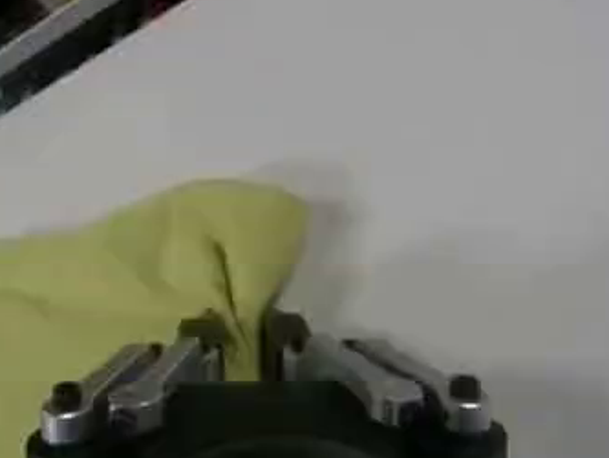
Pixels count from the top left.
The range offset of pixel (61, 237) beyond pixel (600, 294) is 14.9 cm.
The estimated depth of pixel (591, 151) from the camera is 21.5 cm.
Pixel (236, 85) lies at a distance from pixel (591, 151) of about 21.1 cm.
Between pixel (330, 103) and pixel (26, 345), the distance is 19.3 cm.
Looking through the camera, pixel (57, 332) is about 28.5 cm away.
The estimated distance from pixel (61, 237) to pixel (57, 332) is 6.8 cm.
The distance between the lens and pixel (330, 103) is 30.6 cm.
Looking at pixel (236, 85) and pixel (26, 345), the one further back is pixel (236, 85).
